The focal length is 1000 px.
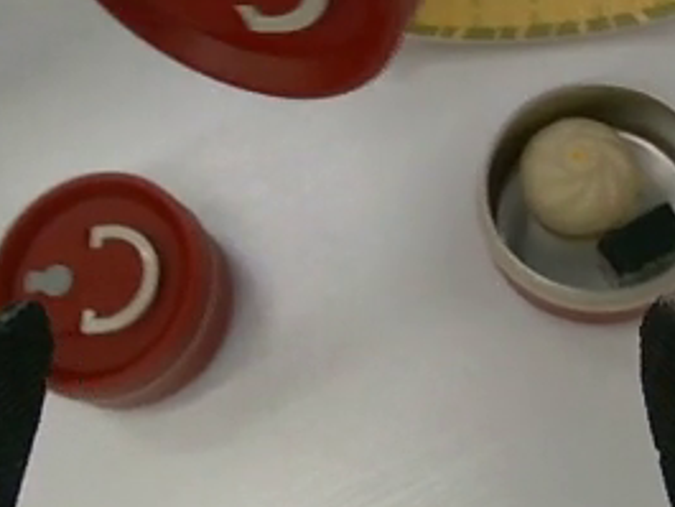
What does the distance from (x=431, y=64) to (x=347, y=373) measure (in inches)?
7.19

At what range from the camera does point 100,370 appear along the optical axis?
492mm

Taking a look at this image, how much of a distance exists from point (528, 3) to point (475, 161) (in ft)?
0.327

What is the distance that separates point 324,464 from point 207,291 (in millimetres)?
106

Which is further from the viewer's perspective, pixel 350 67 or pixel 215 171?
pixel 215 171

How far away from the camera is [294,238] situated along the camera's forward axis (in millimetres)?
554

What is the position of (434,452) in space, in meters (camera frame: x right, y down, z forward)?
(0.048, 0.098, 0.503)

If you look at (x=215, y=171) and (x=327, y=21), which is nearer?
(x=327, y=21)

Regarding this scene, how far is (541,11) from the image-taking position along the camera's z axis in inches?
21.91

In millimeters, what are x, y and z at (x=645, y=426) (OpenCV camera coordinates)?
(149, 83, 484)

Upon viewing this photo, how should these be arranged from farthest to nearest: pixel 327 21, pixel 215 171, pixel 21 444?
pixel 215 171
pixel 327 21
pixel 21 444

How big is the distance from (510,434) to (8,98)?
369 mm

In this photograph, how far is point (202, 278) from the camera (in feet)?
1.643

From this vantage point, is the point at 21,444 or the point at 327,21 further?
the point at 327,21

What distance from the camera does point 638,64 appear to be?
54.2 centimetres

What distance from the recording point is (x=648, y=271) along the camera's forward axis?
0.457 metres

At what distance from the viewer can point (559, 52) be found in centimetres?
55.4

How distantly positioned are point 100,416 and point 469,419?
19.8 centimetres

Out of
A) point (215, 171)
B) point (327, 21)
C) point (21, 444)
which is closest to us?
point (21, 444)

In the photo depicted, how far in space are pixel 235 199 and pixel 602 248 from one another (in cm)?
21.0

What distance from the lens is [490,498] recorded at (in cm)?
49.0

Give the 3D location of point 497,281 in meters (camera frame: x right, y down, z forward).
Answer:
(0.084, 0.014, 0.522)

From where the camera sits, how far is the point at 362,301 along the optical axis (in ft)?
1.755
